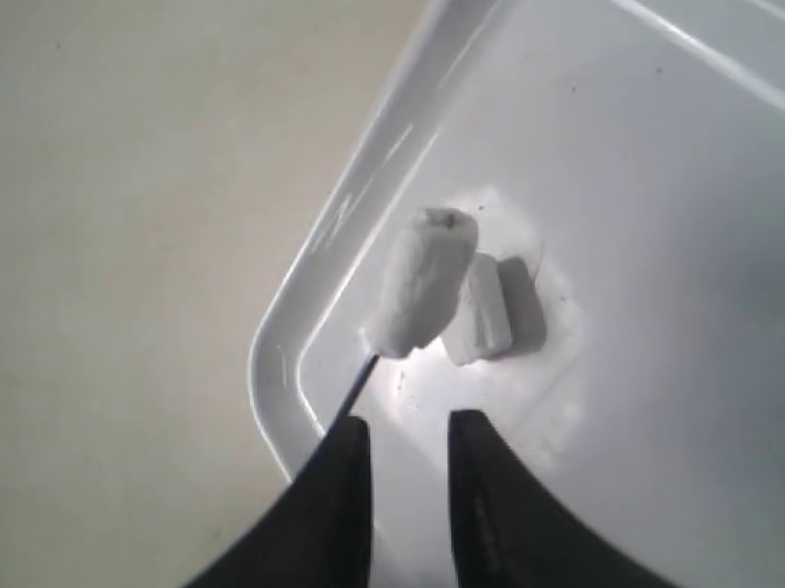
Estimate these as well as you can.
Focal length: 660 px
Operator: How far must the jaws travel forward to reach the level of the white block located at (477, 333) (cm)?
Robot: 5.3 cm
Operator: What's the sideways correction so the jaws line up with the white block located at (477, 333) (cm)?
Robot: right by 1.8 cm
Operator: Vertically, in the gripper's view, how far is the white block located at (477, 333) from the jaws' center line (cm)?
Robot: up by 0.3 cm
